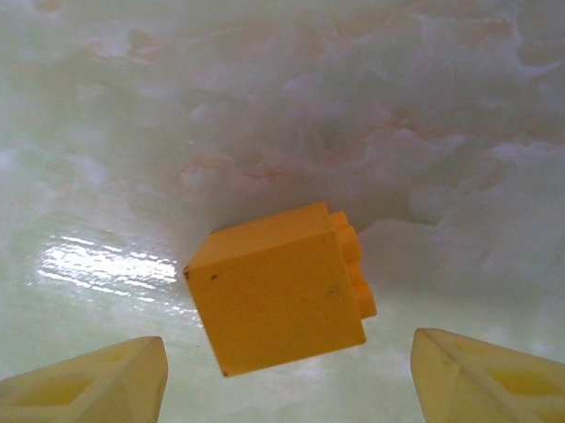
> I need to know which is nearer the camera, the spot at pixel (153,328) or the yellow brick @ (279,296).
yellow brick @ (279,296)
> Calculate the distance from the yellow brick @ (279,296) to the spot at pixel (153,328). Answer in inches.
2.4
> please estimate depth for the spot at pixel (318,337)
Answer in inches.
3.6
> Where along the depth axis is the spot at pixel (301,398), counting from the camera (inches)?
5.2
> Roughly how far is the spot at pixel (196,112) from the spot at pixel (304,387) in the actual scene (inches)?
4.0
